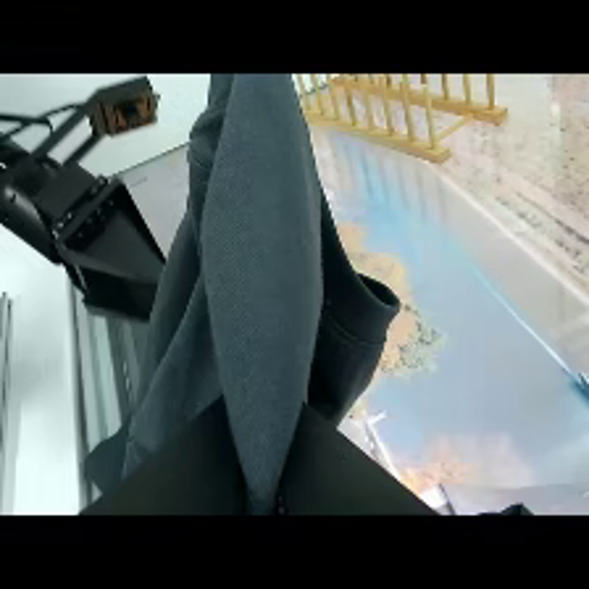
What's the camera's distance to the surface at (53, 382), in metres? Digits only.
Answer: 0.685
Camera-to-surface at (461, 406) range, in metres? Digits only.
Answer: 0.494
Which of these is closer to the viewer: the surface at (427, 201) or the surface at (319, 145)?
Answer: surface at (427, 201)
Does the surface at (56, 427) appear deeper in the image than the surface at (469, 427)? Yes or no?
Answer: yes
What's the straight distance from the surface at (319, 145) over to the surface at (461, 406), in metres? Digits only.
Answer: 0.556
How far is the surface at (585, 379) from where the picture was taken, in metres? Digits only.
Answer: 0.475
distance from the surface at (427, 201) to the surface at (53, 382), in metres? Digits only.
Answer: 0.486
